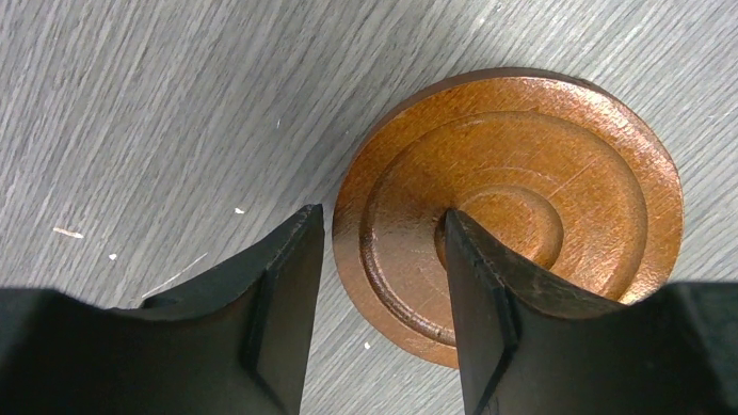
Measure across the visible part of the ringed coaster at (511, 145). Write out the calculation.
True span ≈ 10.7 cm
Edge pixels: (337, 264), (661, 146)
Span in pixels = √((661 - 337)² + (264 - 146)²) = 345 px
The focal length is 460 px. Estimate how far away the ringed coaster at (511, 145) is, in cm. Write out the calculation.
Depth = focal length × true span / span in pixels = 460 × 10.7 / 345 = 14.3 cm
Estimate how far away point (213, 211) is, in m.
0.161
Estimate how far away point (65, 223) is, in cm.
16.8
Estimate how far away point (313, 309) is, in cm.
13.0
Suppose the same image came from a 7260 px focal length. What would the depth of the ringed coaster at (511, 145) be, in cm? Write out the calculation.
Depth = focal length × true span / span in pixels = 7260 × 10.7 / 345 = 225.2 cm
